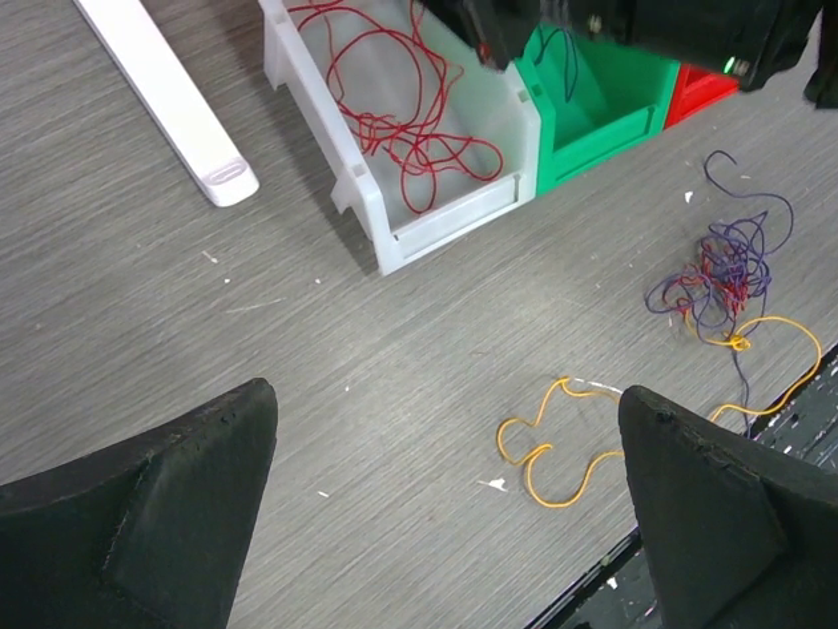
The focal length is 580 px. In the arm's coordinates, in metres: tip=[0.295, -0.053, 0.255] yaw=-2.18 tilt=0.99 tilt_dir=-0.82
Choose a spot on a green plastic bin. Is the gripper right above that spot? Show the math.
Green plastic bin: pixel (597, 83)
Where the gripper would land: (341, 379)
Error right in the image ≈ 0.192 m
Error up in the image ≈ 0.229 m
Image right, in the arm's axes = (cos(yaw), sin(yaw)) = (cos(-2.18), sin(-2.18)) = (-0.572, -0.820)
Image up, in the arm's axes = (-sin(yaw), cos(yaw)) = (0.820, -0.572)
Move = error right · image right + error up · image up = 0.192 · (-0.572, -0.820) + 0.229 · (0.820, -0.572) = (0.078, -0.288) m
Target = tip + move = (0.295, -0.053) + (0.078, -0.288) = (0.373, -0.341) m
Length of the move = √(0.078² + (-0.288)²) = 0.298 m
Lined up (within 0.02 m)? 0.298 ≥ 0.02, so no
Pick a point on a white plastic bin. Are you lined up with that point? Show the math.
White plastic bin: pixel (491, 112)
Where the gripper would land: (341, 379)
Error right in the image ≈ 0.087 m
Error up in the image ≈ 0.171 m
Image right, in the arm's axes = (cos(yaw), sin(yaw)) = (cos(-2.18), sin(-2.18)) = (-0.572, -0.820)
Image up, in the arm's axes = (-sin(yaw), cos(yaw)) = (0.820, -0.572)
Move = error right · image right + error up · image up = 0.087 · (-0.572, -0.820) + 0.171 · (0.820, -0.572) = (0.090, -0.169) m
Target = tip + move = (0.295, -0.053) + (0.090, -0.169) = (0.385, -0.222) m
Length of the move = √(0.090² + (-0.169)²) = 0.191 m
Lined up (within 0.02 m)? 0.191 ≥ 0.02, so no
